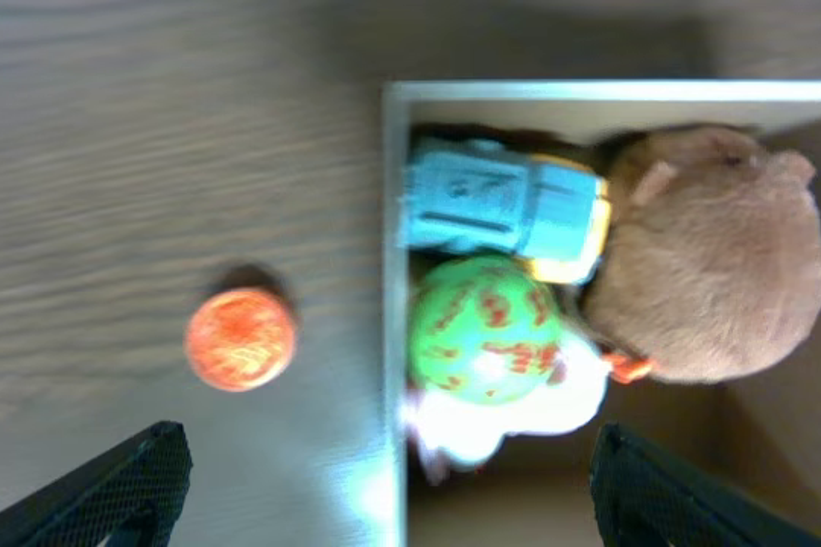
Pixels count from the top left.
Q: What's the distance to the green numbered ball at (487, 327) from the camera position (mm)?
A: 187 mm
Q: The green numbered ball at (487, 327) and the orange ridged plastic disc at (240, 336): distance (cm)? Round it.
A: 13 cm
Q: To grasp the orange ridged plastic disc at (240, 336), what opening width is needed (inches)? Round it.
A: 2 in
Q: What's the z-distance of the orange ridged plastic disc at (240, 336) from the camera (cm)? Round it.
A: 26 cm
